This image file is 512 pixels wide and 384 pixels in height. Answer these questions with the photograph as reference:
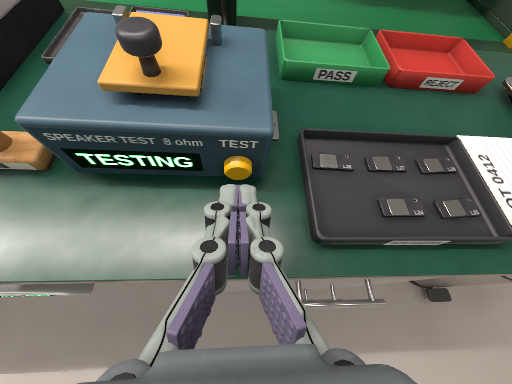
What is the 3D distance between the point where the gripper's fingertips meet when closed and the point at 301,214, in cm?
6.5

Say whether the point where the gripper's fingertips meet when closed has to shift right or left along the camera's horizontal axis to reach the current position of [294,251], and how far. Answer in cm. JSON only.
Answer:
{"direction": "right", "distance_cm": 4.2}

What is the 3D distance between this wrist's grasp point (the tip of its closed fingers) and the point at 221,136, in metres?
0.050

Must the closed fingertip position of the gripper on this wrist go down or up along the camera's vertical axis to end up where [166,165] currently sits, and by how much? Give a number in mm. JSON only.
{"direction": "up", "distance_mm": 33}

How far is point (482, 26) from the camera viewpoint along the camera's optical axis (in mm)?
411

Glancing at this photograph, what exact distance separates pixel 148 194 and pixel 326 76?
23.8 cm

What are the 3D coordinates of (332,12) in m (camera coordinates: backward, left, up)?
(-0.379, -0.138, 0.323)

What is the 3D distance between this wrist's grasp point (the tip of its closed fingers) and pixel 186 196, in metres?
0.061

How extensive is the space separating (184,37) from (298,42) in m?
0.205

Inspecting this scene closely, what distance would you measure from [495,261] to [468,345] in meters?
1.053

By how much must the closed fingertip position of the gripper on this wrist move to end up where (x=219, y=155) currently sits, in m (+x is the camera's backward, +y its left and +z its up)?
(-0.020, 0.016, 0.040)

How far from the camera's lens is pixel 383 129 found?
0.776ft

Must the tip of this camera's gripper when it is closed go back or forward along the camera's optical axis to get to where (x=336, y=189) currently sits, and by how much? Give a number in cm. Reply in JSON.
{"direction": "forward", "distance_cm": 5.2}

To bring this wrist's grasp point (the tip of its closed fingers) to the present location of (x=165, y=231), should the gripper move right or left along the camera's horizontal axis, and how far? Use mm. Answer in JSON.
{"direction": "left", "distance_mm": 58}

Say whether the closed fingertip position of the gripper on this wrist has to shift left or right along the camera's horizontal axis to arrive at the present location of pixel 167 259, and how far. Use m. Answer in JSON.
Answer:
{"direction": "left", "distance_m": 0.053}

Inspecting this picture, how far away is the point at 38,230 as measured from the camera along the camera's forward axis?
0.154m

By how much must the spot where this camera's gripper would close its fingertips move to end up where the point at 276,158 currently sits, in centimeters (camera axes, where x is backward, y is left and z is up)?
(-6.5, -3.2, 4.5)

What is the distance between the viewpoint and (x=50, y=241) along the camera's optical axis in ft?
0.497

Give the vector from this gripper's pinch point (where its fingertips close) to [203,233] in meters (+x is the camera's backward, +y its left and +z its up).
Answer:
(-0.025, 0.029, -0.020)

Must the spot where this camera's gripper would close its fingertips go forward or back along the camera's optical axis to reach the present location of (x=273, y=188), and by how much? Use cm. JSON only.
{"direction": "forward", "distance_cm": 5.0}
